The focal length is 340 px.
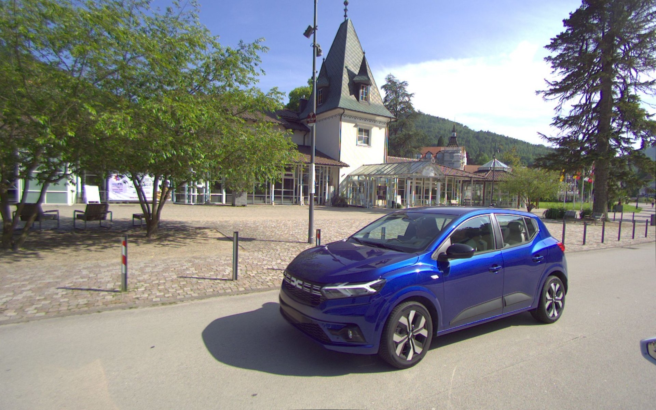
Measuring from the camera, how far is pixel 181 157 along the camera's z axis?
30.1ft

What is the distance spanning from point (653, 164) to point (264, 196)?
27902 mm

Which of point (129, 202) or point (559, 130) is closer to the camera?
point (129, 202)

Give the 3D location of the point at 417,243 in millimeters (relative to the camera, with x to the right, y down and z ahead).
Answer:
(1015, 405, 3934)

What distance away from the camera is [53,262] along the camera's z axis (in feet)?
21.3

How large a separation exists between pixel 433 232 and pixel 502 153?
57355mm

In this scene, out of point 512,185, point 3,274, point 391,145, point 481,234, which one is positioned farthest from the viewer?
point 391,145

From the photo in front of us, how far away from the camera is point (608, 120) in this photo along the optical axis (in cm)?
2622

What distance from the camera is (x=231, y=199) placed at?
22.8 meters

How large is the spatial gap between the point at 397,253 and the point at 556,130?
30.1 metres

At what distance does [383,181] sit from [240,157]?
892 inches

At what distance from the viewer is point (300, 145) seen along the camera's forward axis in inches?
1234

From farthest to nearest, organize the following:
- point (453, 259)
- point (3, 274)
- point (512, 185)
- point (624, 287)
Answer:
point (512, 185), point (624, 287), point (3, 274), point (453, 259)

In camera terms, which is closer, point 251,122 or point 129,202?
point 251,122

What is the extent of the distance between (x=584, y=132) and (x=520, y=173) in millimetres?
8035

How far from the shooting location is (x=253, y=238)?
10.0m

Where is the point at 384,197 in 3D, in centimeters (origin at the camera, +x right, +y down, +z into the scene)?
(465, -79, 2881)

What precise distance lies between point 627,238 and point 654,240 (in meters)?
0.96

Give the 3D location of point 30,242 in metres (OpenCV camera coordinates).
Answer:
(-7.10, 0.80, 7.95)

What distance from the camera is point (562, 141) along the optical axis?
92.6 ft

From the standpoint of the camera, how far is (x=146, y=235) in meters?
9.51

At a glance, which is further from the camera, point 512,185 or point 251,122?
point 512,185

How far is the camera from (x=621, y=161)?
21968 mm
